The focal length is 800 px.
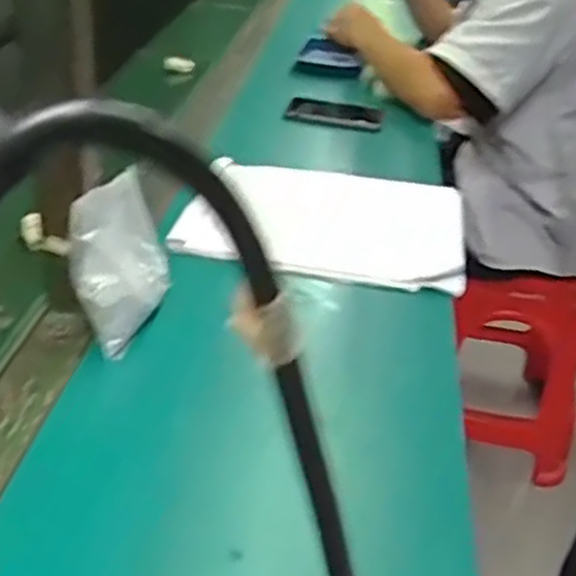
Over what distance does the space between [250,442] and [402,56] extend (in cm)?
77.4

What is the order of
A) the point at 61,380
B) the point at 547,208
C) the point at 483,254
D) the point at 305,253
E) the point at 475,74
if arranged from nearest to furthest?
the point at 61,380
the point at 305,253
the point at 475,74
the point at 547,208
the point at 483,254

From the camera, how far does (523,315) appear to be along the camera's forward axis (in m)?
1.441

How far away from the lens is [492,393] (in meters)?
1.823

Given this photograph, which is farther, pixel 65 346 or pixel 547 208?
pixel 547 208

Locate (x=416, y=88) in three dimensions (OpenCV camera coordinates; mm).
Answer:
(200, -310, 1238)

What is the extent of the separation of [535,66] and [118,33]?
34.25 inches

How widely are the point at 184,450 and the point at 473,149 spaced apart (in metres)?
0.922

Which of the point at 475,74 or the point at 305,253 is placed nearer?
the point at 305,253

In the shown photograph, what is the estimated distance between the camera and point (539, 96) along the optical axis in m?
1.232

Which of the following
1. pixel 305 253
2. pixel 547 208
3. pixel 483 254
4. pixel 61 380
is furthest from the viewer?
pixel 483 254

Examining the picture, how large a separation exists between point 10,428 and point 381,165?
0.740 metres

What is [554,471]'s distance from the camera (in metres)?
1.547

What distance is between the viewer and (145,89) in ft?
4.191

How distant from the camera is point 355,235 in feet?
3.289

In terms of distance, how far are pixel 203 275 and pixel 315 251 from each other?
282mm

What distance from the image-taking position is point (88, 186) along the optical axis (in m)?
0.656

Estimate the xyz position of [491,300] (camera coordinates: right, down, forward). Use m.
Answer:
(0.367, 0.023, 1.445)

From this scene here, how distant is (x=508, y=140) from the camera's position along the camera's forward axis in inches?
50.17

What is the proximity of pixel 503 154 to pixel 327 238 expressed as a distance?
41.2 centimetres

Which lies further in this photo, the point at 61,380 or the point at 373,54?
the point at 373,54

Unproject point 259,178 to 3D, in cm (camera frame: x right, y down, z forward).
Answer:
(-3.4, -13.3, 97.1)

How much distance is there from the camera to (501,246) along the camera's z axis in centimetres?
139.4
